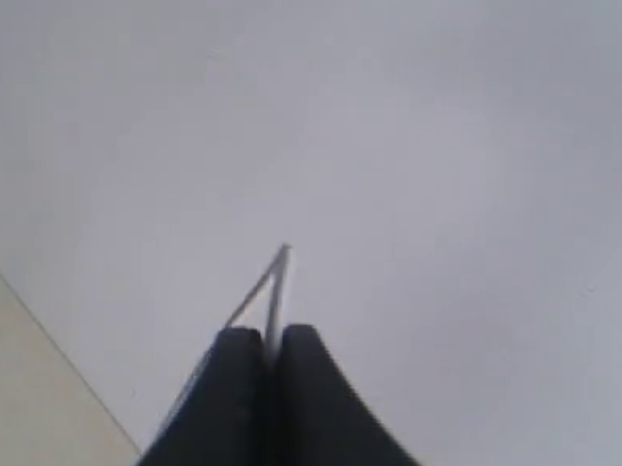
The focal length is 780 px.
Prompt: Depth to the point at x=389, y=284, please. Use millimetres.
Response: About 535 mm from the camera.

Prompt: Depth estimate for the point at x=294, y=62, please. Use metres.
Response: Roughly 0.523 m from the viewpoint.

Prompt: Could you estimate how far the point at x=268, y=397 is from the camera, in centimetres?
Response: Looks like 10.7 cm.

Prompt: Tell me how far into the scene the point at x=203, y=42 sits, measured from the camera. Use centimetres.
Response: About 56.1 cm from the camera.

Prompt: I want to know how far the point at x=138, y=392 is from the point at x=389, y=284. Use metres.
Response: 0.301 m or so.

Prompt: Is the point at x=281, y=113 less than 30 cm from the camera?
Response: no

